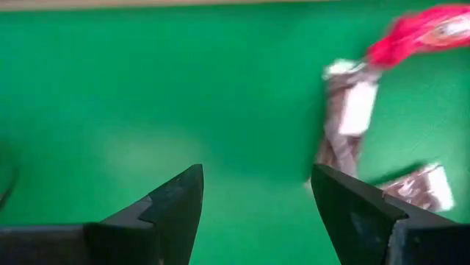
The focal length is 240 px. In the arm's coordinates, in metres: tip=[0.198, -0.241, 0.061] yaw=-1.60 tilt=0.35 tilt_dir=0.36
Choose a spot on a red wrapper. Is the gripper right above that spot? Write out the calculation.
Red wrapper: at (418, 33)
Where the gripper would land: (265, 154)
Gap right in the image ~ 0.094 m
Gap up in the image ~ 0.079 m
Image right, in the arm's axes = (cos(yaw), sin(yaw)) = (cos(-1.60), sin(-1.60)) = (-0.029, -1.000)
Image up, in the arm's axes = (-sin(yaw), cos(yaw)) = (1.000, -0.029)
Move = gap right * image right + gap up * image up = 0.094 * (-0.029, -1.000) + 0.079 * (1.000, -0.029) = (0.076, -0.096) m
Target = tip + move = (0.198, -0.241) + (0.076, -0.096) = (0.274, -0.337) m
Distance to move = sqrt(0.076**2 + (-0.096)**2) = 0.122 m
Lined up (within 0.02 m)? 0.122 >= 0.02, so no
